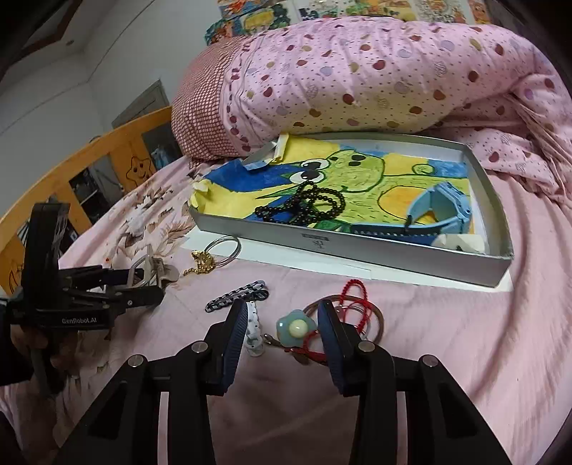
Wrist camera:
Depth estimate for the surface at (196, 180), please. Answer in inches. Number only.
17.6

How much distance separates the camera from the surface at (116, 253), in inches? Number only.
10.1

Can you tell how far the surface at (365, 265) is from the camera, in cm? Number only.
16.7

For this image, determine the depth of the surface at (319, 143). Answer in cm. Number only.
35.5

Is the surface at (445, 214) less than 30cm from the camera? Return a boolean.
True

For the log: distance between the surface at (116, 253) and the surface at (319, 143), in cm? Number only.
37.9

